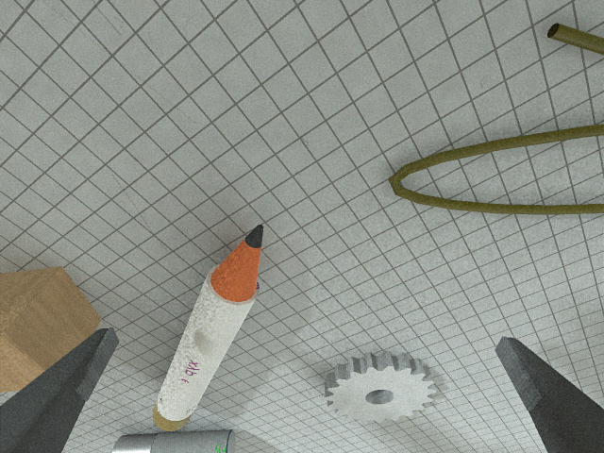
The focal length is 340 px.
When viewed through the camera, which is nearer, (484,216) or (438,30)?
(438,30)

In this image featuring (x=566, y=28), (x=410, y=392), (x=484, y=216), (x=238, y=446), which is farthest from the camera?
(x=238, y=446)

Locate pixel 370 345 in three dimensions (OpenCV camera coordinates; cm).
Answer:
(3.0, 5.3, 14.8)

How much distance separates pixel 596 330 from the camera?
0.142 m

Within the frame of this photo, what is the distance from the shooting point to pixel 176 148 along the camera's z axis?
94mm

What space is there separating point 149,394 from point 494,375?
0.563 ft

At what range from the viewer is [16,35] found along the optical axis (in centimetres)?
7.8

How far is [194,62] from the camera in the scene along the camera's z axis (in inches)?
3.21

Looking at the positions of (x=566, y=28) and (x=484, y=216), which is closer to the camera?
(x=566, y=28)

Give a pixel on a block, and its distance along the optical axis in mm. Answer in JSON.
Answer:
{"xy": [40, 323], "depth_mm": 108}

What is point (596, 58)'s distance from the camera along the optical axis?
81mm

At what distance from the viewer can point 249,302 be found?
0.358 feet

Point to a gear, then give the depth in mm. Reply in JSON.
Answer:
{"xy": [378, 376], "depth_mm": 149}

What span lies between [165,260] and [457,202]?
0.325 feet

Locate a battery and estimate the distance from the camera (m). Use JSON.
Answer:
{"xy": [177, 443], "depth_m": 0.185}

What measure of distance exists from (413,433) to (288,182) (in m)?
0.181

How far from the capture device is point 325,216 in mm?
108

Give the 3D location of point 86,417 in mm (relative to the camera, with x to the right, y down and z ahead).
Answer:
(-119, 106, 186)

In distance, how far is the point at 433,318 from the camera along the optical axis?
5.41 inches

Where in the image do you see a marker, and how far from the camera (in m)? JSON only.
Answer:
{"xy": [209, 332], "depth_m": 0.114}

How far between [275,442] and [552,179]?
20.1cm
